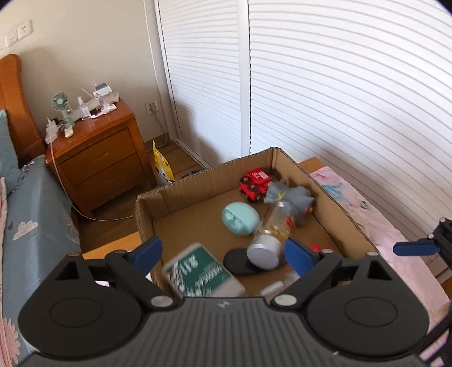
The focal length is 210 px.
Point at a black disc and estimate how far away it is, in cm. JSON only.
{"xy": [237, 261], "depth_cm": 26.0}
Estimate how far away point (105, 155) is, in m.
0.878
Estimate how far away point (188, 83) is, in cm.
100.2
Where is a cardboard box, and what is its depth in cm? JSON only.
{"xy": [341, 210], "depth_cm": 24.8}
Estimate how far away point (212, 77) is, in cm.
80.3
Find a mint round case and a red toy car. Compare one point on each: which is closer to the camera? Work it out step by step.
Mint round case: at (240, 219), depth ≈ 29.9 cm
Red toy car: at (255, 183), depth ≈ 33.8 cm
Comparison: 29.9 < 33.8
Closer to the camera: mint round case
